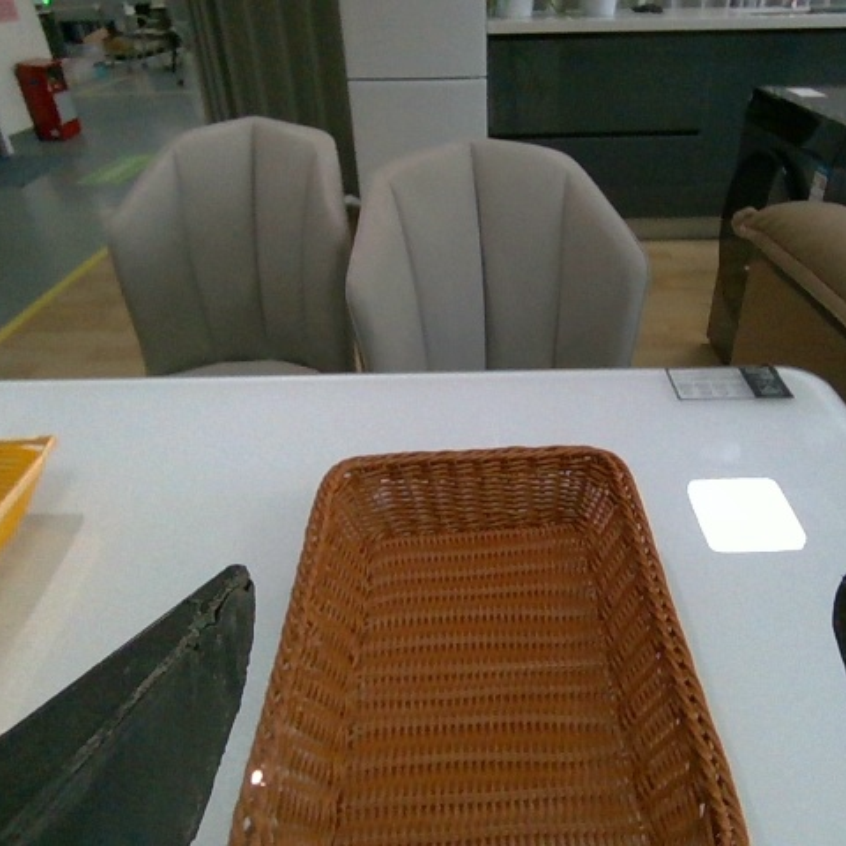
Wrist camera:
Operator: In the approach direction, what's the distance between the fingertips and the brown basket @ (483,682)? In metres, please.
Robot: 0.241
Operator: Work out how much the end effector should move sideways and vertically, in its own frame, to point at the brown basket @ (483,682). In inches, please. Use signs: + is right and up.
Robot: (-0.4, -12.1)
